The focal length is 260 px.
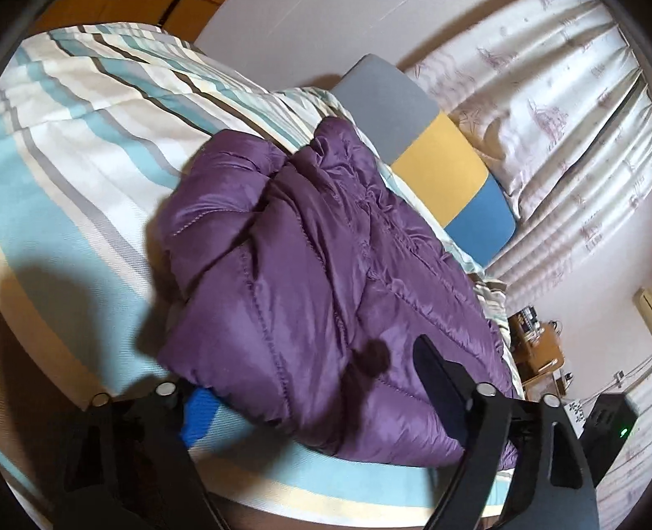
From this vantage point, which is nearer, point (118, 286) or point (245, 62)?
point (118, 286)

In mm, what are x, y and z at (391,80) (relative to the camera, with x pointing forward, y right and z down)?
(802, 257, -732)

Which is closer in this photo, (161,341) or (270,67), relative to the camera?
(161,341)

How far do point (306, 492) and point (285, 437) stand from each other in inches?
1.42

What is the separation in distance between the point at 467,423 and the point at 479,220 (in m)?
1.24

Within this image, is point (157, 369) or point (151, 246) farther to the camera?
point (151, 246)

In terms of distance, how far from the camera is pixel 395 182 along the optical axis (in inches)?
36.35

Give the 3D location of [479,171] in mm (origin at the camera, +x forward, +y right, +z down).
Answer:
(968, 699, -433)

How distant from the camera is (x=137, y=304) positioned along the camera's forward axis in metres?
0.10

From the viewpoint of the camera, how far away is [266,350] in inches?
3.40

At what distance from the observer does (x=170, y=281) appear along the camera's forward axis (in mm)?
121

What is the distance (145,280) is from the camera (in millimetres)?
110

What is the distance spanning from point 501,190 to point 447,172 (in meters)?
0.38

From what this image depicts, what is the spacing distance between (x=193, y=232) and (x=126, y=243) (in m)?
0.06

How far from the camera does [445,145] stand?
0.91 metres

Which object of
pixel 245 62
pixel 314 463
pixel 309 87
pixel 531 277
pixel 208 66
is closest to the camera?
pixel 314 463

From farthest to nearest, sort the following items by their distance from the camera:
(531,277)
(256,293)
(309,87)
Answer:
(531,277), (309,87), (256,293)

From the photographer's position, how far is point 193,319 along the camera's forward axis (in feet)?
0.25

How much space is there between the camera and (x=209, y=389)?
83 mm

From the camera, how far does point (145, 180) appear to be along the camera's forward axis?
141mm

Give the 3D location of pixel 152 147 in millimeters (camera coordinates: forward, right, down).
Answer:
(157, -140, -97)

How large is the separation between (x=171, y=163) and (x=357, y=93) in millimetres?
909
